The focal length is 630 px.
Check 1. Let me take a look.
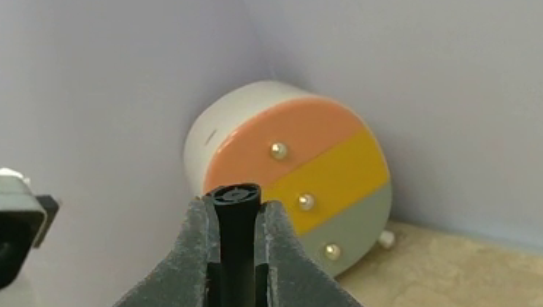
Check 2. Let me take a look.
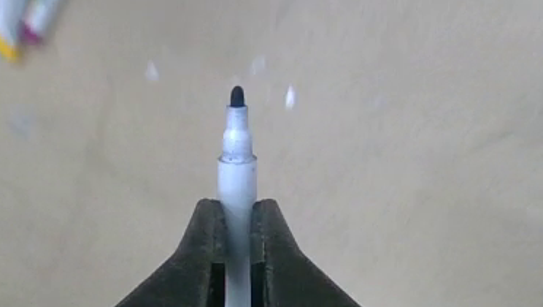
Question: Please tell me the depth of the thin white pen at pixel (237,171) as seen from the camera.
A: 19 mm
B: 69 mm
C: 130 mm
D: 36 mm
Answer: C

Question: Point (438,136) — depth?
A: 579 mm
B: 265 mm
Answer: B

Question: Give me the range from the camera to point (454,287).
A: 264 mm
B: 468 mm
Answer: A

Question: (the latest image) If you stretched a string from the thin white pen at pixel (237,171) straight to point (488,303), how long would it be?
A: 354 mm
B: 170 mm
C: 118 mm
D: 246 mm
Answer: B

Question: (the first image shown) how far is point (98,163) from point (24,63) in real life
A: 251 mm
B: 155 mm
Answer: B

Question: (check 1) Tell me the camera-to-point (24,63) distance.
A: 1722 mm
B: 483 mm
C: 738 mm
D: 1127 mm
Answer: C

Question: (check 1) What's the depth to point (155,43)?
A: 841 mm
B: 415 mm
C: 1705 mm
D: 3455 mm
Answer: A

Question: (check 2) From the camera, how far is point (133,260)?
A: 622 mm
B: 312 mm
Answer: B

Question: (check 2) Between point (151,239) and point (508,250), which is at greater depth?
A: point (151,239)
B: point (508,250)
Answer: A

